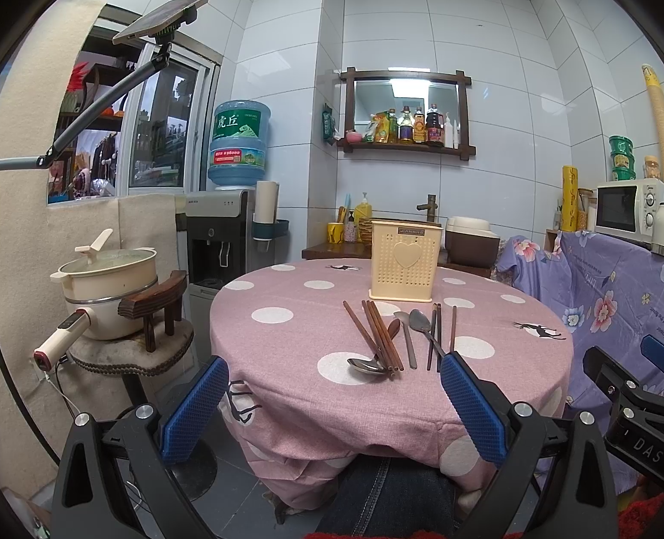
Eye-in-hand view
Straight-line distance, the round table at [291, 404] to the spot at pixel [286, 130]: 1.193 metres.
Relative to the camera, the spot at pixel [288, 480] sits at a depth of 0.315 metres.
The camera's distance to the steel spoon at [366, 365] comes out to 0.273 metres.
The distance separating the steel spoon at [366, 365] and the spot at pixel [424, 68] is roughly 1.681 metres.
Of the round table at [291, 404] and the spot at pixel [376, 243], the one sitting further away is the spot at pixel [376, 243].
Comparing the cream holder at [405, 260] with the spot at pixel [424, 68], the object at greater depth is the spot at pixel [424, 68].
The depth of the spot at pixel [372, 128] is 1.286 metres.
